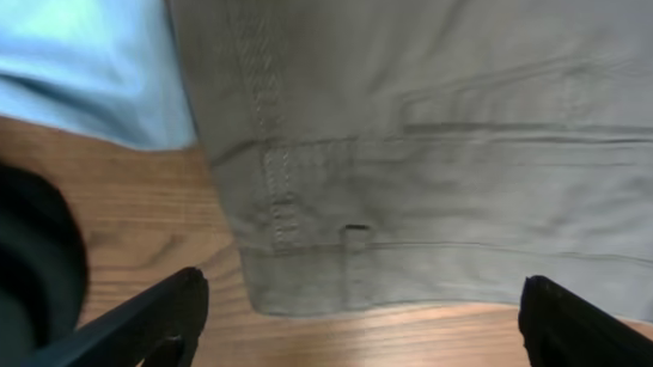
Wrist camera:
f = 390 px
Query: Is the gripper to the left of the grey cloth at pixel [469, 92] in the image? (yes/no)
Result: Yes.
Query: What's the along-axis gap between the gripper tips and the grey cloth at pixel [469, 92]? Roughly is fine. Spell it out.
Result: Seventy-nine millimetres.
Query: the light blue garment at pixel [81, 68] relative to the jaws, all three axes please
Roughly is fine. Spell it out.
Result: Left: one hundred five millimetres; up: thirty-seven millimetres; forward: seventy millimetres.
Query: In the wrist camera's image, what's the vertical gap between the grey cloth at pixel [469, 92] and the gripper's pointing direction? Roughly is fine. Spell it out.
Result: Up: twenty-five millimetres.
